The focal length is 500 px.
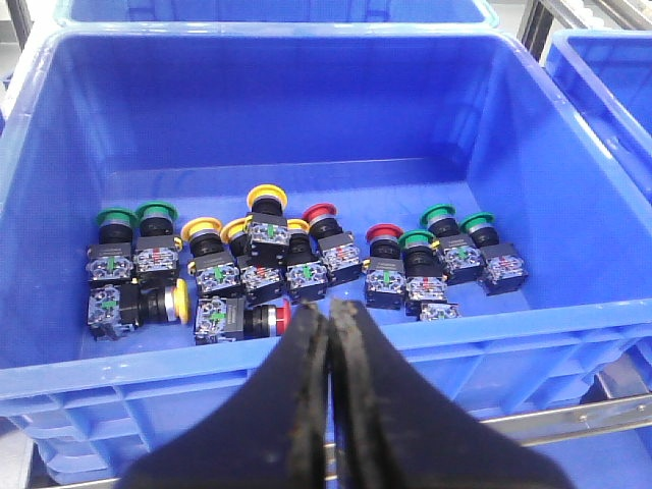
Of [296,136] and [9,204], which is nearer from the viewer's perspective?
[9,204]

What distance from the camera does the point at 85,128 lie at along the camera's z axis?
1.510 feet

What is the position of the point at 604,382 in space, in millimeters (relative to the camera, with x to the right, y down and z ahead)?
(227, 130, 414)

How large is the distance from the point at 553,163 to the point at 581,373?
17.4 centimetres

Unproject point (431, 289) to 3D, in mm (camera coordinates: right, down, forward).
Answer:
(92, 58, 443)

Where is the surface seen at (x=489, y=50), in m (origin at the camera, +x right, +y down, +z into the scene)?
(0.159, -0.170, 0.496)

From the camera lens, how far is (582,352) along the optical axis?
330 millimetres

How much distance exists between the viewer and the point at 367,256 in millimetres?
494

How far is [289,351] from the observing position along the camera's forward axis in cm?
8.8

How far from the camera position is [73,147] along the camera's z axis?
427mm

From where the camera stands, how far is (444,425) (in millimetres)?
64

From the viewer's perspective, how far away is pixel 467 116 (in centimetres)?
55.2

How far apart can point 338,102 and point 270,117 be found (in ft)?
0.23

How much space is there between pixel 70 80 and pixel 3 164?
0.469 feet

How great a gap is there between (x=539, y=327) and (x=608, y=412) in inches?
7.27

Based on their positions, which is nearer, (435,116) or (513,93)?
(513,93)

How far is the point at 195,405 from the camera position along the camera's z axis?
0.28 metres

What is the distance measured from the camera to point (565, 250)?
0.42 metres

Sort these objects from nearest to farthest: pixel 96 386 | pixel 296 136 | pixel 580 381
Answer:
pixel 96 386, pixel 580 381, pixel 296 136

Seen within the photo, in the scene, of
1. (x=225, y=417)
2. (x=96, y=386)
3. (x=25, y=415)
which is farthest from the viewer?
(x=25, y=415)

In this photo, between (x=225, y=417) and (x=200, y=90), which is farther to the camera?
(x=200, y=90)

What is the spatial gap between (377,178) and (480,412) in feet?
0.89

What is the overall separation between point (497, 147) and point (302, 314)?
1.492 feet
